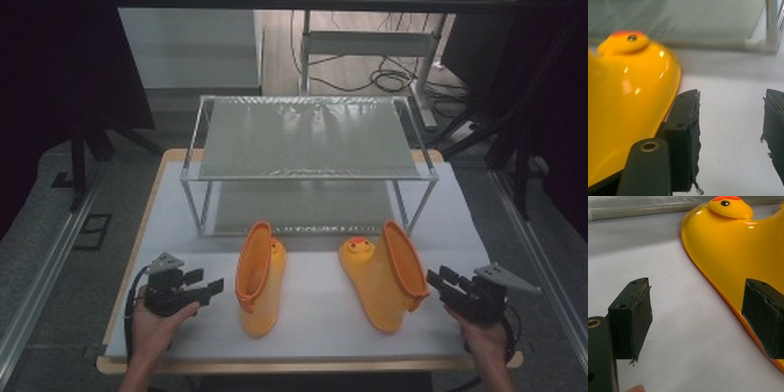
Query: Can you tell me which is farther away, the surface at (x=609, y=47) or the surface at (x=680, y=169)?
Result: The surface at (x=609, y=47)
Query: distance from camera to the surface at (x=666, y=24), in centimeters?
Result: About 32.8 cm
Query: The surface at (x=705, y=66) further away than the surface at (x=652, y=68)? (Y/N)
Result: Y
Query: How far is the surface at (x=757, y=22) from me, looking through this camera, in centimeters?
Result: About 26.9 cm
